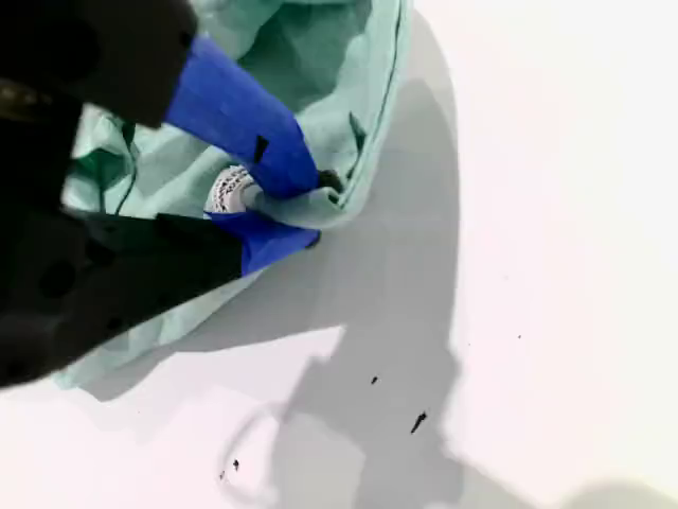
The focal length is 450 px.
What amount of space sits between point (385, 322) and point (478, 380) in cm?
3.5

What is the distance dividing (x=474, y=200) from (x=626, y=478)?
0.284ft

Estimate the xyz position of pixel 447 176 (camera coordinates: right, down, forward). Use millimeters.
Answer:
(27, -24, 146)

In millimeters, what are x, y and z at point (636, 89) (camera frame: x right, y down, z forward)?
(70, -44, 120)

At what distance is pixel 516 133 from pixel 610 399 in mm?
82

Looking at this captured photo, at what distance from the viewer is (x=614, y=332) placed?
0.12m

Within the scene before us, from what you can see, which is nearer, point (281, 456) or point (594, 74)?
point (594, 74)

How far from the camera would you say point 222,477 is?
0.617ft

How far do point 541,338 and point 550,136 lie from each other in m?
0.06

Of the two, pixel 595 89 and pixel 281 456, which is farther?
pixel 281 456

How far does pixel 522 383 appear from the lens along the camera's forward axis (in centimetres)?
12.7

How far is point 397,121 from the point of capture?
6.22 inches

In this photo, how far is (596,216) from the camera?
4.78 inches

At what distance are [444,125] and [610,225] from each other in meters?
0.06

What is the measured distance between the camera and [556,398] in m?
0.12

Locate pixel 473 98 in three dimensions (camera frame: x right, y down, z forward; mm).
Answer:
(34, -51, 144)

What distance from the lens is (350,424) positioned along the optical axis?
160 millimetres

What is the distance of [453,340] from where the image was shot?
141 millimetres

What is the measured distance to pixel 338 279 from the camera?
6.51 inches

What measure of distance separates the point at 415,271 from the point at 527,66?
0.246 ft
